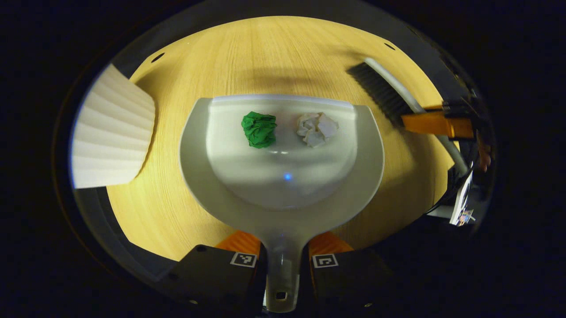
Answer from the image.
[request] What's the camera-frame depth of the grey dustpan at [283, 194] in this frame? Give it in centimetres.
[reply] around 14.1 cm
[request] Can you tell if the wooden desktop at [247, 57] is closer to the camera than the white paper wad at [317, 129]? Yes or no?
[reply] no
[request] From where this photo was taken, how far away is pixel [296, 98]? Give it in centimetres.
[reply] around 14.2 cm
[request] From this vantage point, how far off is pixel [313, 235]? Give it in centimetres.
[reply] around 9.2 cm
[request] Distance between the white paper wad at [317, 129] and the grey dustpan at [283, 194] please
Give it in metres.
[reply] around 0.084 m
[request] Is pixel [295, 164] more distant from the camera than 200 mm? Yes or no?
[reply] no
